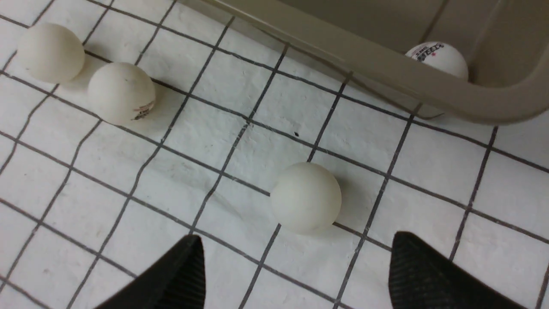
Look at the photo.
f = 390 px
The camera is 235 mm above the table.
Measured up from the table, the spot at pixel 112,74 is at 35 mm.
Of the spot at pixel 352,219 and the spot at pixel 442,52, the spot at pixel 442,52 is higher.
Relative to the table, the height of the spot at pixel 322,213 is 29 mm.
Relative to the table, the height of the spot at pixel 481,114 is 88 mm.
